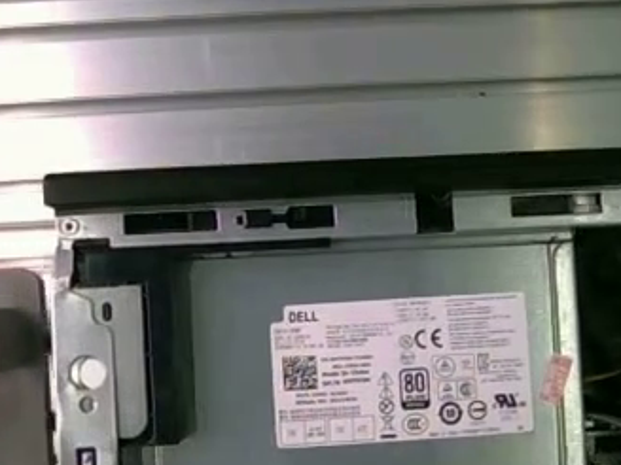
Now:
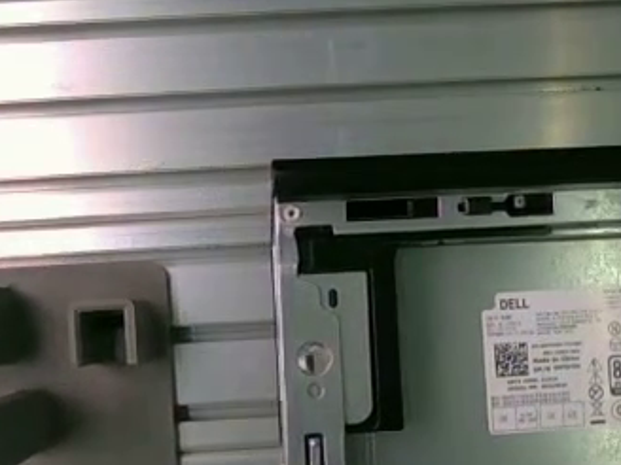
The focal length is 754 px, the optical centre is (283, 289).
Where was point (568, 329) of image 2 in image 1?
[359, 343]
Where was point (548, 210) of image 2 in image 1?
[329, 223]
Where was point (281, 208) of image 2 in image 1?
[59, 222]
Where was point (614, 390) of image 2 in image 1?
[405, 404]
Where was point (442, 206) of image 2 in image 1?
[220, 219]
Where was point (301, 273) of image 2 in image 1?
[75, 286]
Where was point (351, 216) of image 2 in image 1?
[129, 229]
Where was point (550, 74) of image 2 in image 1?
[422, 80]
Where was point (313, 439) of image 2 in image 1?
[86, 453]
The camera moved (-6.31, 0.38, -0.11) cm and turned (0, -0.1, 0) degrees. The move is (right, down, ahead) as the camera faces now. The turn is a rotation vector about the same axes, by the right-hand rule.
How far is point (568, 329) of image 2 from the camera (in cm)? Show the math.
Match in image 1: (359, 343)
Lens distortion: small
Corrected for the turn = (359, 343) rotated by (0, 0.1, 0) degrees = (360, 343)
Parallax in x = 360 - 568 = -208 px
Pixels from centre = 360 - 283 = 77 px
Depth = (focal length · move right - pixels from centre · move ahead) / parallax = (754 · (-6.31) - 77 · (-0.11)) / (-208) = (-4757.74 - (-8.47)) / (-208) = -4749.27 / (-208) = 22.8 cm
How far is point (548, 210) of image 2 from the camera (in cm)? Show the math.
Match in image 1: (329, 223)
Lens distortion: small
Corrected for the turn = (329, 223) rotated by (0, 0.1, 0) degrees = (330, 223)
Parallax in x = 330 - 548 = -218 px
Pixels from centre = 330 - 283 = 47 px
Depth = (focal length · move right - pixels from centre · move ahead) / parallax = (754 · (-6.31) - 47 · (-0.11)) / (-218) = (-4757.74 - (-5.17)) / (-218) = -4752.57 / (-218) = 21.8 cm
